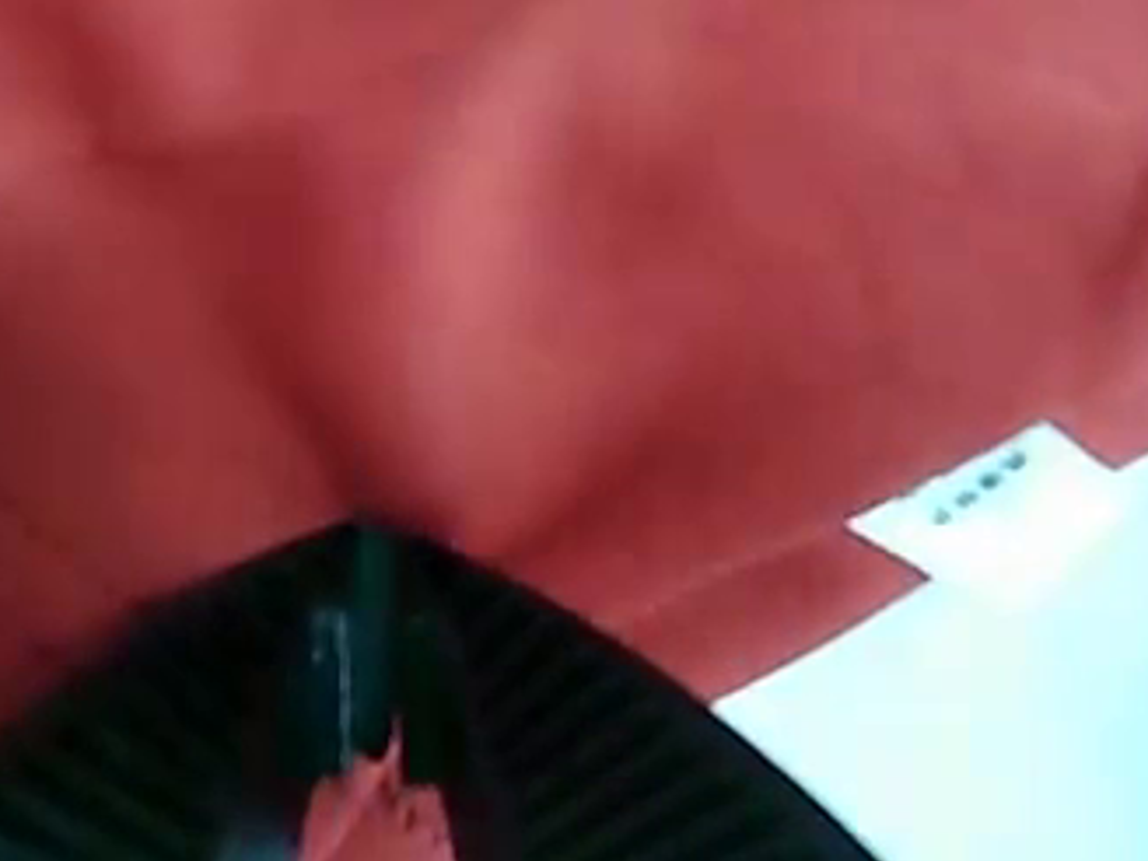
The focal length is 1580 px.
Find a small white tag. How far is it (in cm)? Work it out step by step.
Location: (981, 512)
Edges: (921, 571), (1110, 472)
Size in pixels = √((1110 − 921)² + (571 − 472)²) = 213 px
Real size ≈ 1.5 cm
Depth = focal length × real size ÷ size in pixels = 1580 × 1.5 ÷ 213 = 11.1 cm
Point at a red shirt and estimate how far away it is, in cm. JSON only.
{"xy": [502, 15], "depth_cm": 10.9}
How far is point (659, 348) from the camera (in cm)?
12.2
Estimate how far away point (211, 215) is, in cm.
11.4
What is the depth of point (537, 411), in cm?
12.3
